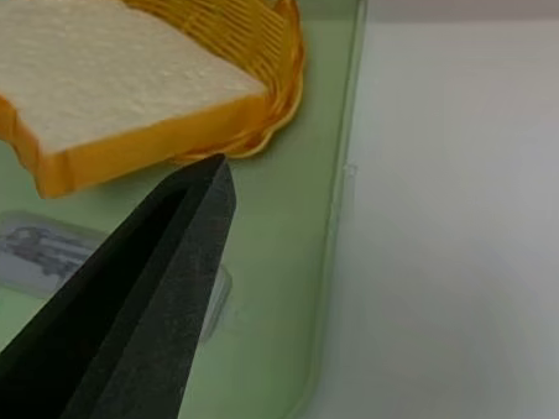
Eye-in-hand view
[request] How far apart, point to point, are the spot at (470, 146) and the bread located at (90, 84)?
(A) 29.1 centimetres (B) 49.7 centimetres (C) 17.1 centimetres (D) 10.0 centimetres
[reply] C
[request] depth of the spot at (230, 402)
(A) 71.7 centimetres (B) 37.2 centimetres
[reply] B
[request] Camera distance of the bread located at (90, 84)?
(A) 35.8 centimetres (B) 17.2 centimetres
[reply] A
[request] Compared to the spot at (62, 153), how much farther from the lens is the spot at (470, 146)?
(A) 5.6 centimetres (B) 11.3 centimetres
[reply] A
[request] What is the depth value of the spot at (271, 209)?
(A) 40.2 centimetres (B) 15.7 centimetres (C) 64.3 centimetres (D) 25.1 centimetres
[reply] A
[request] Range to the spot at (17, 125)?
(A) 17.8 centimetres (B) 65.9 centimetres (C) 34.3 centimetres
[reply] C
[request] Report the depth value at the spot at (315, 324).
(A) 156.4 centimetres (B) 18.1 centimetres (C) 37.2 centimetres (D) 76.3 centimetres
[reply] C
